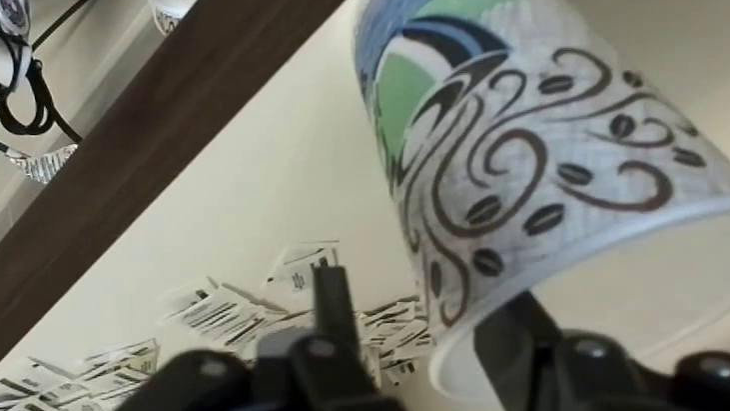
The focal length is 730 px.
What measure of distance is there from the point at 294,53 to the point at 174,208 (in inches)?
3.12

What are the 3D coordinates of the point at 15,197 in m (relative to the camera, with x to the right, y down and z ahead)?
(-0.507, -0.012, 1.015)

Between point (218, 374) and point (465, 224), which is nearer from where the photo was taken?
point (218, 374)

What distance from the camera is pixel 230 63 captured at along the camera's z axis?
0.251 metres

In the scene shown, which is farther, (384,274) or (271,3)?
(384,274)

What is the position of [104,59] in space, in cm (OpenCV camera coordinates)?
(-33.2, -18.6, 91.0)

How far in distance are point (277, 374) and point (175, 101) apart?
0.168 meters

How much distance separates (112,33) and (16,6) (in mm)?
248

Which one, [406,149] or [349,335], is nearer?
[349,335]

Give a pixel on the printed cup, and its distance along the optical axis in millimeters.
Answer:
[565,149], 156 millimeters

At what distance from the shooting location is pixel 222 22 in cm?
25.8

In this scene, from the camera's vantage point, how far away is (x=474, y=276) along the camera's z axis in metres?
0.156

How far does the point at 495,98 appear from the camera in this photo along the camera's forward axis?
17.1 cm

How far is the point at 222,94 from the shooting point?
0.825 ft

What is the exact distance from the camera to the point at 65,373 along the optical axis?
1.122 feet

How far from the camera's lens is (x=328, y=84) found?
24.8 centimetres

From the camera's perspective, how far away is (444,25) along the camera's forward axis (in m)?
0.192

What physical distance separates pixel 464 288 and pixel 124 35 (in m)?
0.836
